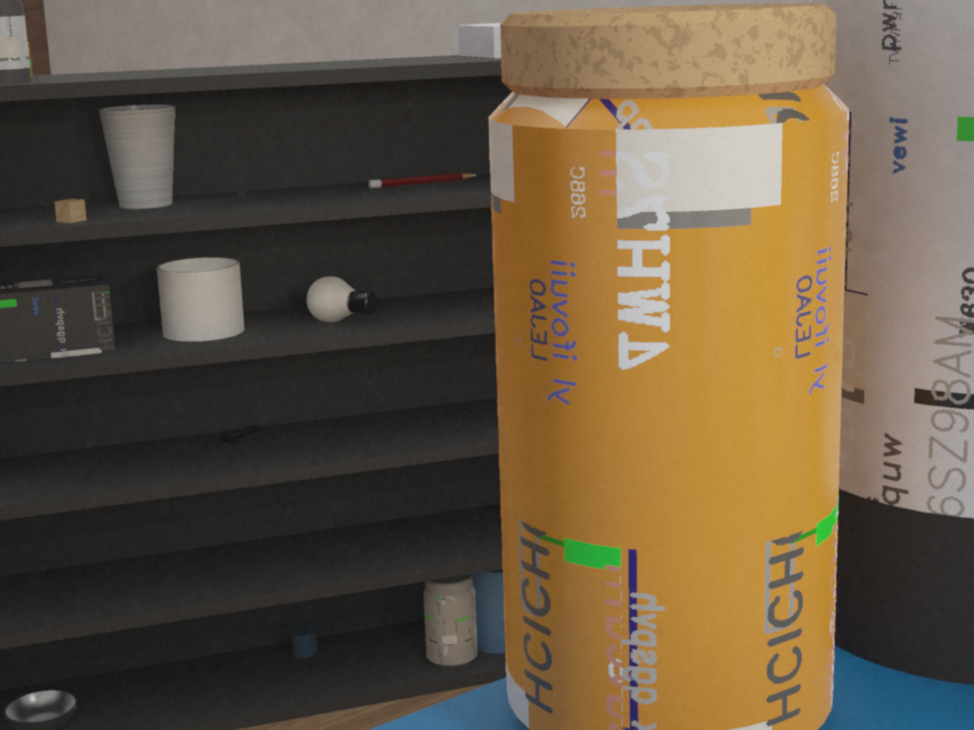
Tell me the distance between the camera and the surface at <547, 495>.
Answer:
291 millimetres
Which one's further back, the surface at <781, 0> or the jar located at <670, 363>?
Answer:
the surface at <781, 0>
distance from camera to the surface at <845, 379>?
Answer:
341 millimetres
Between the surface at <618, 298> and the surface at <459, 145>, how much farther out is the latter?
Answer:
1556 millimetres
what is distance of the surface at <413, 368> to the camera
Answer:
1874 millimetres
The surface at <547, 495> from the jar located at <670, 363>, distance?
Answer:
38 millimetres
